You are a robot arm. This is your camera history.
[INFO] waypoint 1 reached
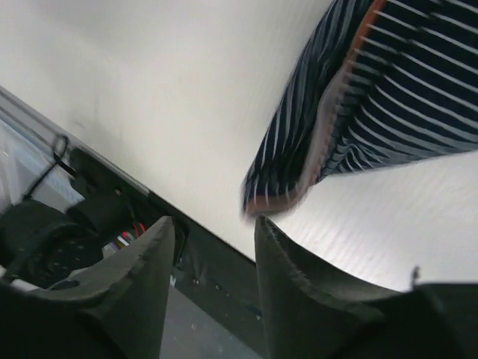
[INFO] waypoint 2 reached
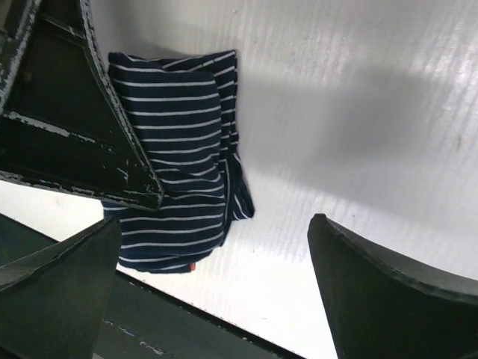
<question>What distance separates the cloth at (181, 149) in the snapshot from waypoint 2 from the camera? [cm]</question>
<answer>15.8cm</answer>
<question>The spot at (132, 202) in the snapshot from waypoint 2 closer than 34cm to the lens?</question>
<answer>yes</answer>
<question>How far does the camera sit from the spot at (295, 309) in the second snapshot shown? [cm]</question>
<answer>22.0cm</answer>
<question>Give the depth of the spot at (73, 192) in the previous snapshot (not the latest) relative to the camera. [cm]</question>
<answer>46.8cm</answer>
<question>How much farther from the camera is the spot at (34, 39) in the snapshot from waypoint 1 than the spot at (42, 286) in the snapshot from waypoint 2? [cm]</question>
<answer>28.2cm</answer>
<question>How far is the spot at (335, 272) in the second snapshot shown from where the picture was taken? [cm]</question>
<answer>11.9cm</answer>
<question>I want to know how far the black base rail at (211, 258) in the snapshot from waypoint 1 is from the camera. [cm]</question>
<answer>37.1cm</answer>
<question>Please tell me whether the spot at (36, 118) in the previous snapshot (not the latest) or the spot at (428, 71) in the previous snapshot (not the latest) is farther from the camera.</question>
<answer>the spot at (36, 118) in the previous snapshot (not the latest)</answer>
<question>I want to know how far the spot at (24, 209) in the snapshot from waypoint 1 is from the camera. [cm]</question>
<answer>35.8cm</answer>
